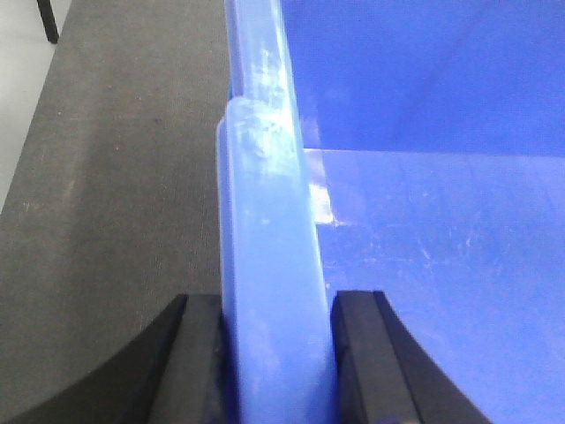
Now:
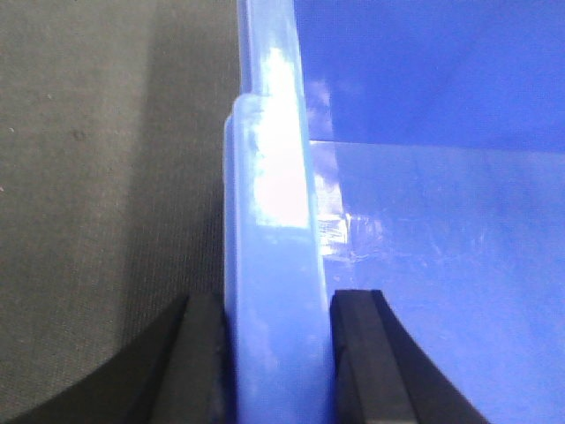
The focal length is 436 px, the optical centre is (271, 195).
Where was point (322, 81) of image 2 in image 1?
[309, 88]
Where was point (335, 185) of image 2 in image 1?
[324, 192]
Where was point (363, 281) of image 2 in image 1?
[354, 279]
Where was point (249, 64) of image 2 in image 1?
moved
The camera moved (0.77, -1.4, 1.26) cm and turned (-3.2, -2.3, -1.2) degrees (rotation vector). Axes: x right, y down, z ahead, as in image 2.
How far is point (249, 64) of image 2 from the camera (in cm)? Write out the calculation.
Same point in image 1: it moved, so can't triangulate
Depth ≈ 12.8 cm
